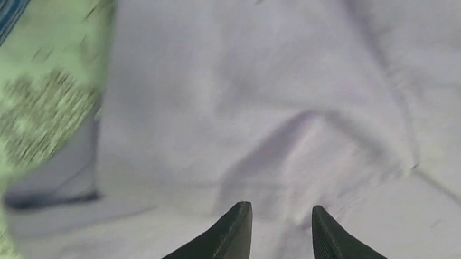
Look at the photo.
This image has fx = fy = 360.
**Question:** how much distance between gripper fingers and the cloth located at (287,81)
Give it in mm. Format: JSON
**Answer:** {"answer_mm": 81}

